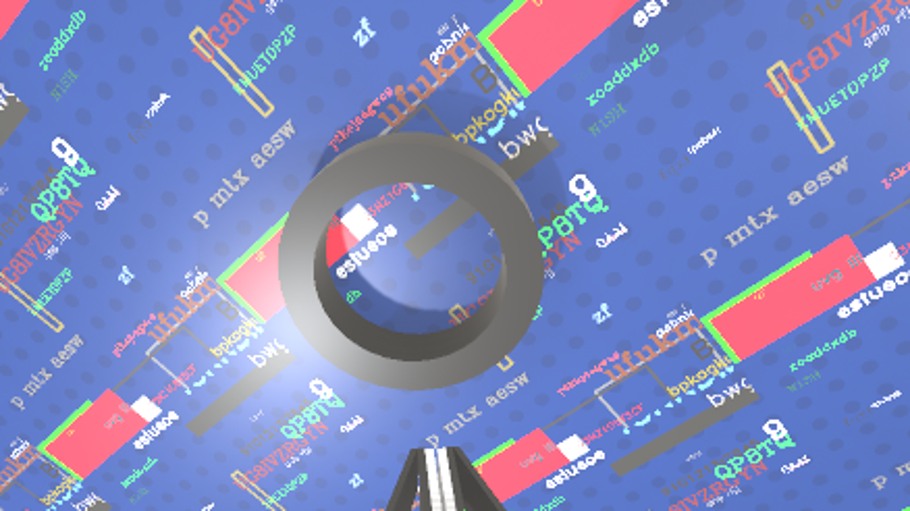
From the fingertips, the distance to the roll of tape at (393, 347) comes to 119 mm.
